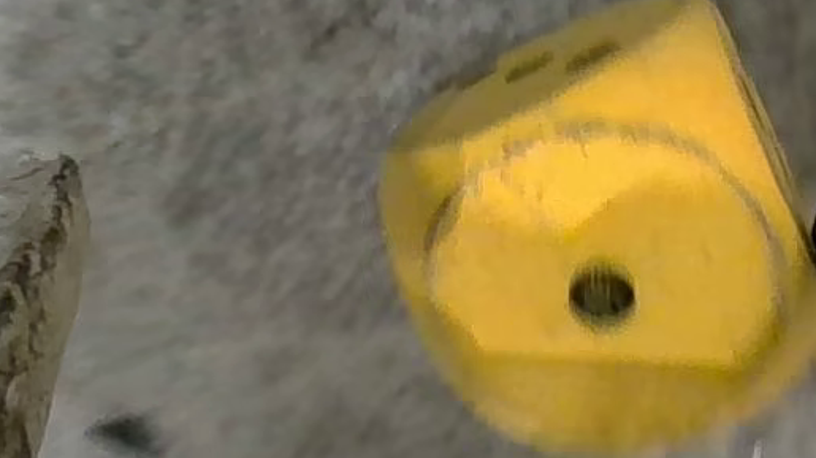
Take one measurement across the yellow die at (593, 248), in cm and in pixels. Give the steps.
Real size ≈ 4.9 cm
Edge pixels: (414, 323), (786, 168)
Apparent size = √((786 − 414)² + (323 − 168)²) = 403 px
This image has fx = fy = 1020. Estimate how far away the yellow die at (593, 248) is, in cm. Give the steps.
Depth = focal length × real size ÷ apparent size = 1020 × 4.9 ÷ 403 = 12.4 cm
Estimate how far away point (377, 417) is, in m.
0.210
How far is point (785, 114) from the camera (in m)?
0.169
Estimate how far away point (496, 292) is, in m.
0.127
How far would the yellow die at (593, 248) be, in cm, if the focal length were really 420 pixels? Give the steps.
Depth = focal length × real size ÷ apparent size = 420 × 4.9 ÷ 403 = 5.1 cm
